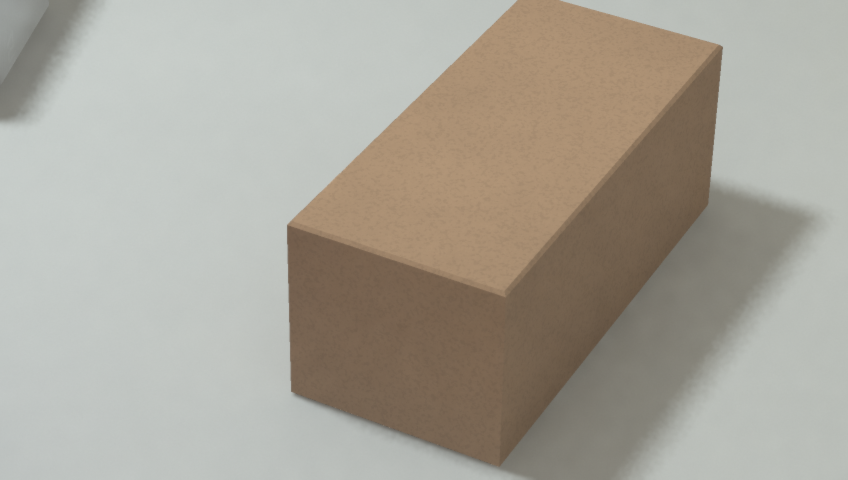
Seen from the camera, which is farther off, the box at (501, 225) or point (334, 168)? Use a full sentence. When the box at (501, 225) and point (334, 168) are compared by camera distance, the farther is point (334, 168).
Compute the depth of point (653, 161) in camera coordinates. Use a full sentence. Relative to the camera, point (653, 161) sits at a depth of 58.4 centimeters.
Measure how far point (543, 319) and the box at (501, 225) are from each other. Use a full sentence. The distance of point (543, 319) from the box at (501, 225) is about 2.3 centimeters.
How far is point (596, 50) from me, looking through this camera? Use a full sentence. From the look of it, point (596, 50) is 60.3 centimeters from the camera.
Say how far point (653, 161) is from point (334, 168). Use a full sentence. The actual distance between point (653, 161) and point (334, 168) is close to 9.9 centimeters.
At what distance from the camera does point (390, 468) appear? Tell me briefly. The distance between the lens and point (390, 468) is 55.0 centimeters.
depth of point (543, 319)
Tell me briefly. The camera sees point (543, 319) at a depth of 54.8 centimeters.
